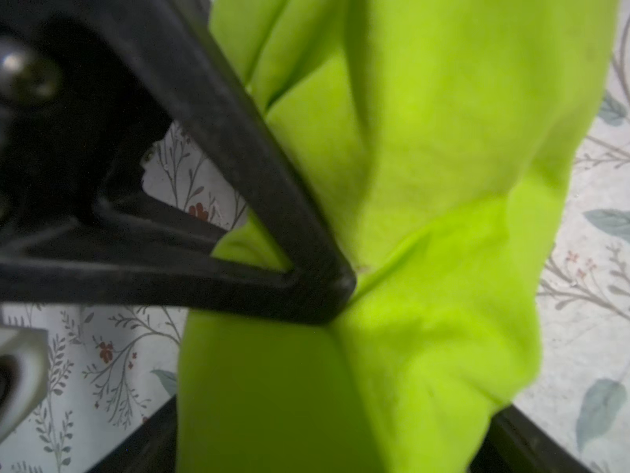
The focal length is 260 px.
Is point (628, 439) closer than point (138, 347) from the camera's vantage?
Yes

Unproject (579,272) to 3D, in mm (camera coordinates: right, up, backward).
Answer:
(94, -12, -88)

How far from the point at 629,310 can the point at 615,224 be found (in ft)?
0.090

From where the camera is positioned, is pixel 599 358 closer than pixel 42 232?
No

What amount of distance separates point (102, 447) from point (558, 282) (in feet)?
0.857

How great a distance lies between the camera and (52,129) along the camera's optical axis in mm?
45

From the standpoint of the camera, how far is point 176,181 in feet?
0.533

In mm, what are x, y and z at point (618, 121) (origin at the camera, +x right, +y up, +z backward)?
(106, 38, -85)

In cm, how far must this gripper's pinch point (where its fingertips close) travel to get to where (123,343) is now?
14.7

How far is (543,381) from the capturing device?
0.297 ft

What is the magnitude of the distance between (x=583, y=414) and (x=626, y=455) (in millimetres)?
15

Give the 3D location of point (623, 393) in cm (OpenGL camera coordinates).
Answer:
(10.4, -5.0, -8.2)

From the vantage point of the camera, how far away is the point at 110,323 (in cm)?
17.8

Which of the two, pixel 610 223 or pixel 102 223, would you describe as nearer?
pixel 102 223

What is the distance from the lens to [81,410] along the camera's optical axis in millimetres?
185

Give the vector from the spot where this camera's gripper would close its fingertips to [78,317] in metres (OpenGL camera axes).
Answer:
(-0.165, -0.001, -0.095)

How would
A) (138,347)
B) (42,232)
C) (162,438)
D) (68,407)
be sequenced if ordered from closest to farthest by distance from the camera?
(42,232)
(162,438)
(138,347)
(68,407)

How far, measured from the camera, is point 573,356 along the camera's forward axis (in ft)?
0.287

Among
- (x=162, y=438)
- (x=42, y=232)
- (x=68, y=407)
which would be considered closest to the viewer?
(x=42, y=232)

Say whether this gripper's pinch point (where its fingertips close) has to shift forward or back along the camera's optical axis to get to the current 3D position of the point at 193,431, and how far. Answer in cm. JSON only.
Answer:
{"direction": "back", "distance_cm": 2.7}

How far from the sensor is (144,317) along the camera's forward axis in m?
0.168

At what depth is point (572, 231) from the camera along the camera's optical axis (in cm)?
8.9

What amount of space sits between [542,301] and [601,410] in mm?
37

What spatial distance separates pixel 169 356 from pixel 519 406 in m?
0.172

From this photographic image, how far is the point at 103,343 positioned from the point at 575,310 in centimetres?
24.8

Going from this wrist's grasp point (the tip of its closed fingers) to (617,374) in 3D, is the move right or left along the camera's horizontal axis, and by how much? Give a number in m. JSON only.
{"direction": "right", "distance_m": 0.096}

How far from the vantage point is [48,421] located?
0.197 m
